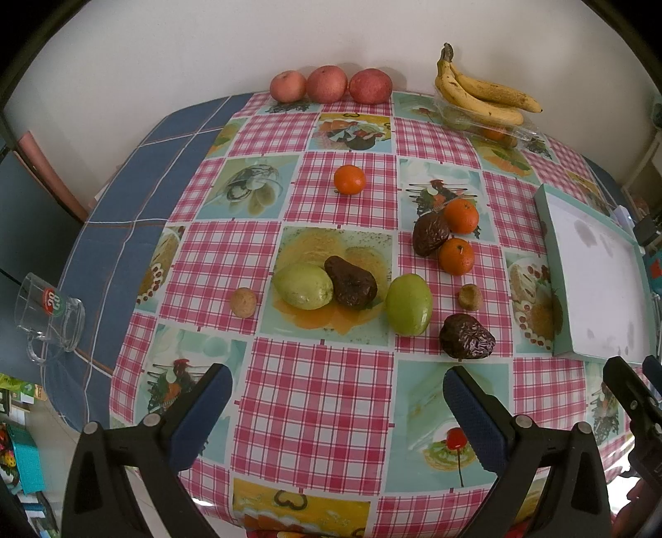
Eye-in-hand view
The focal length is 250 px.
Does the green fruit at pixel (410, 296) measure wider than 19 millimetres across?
Yes.

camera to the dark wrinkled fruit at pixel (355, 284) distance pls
200 millimetres.

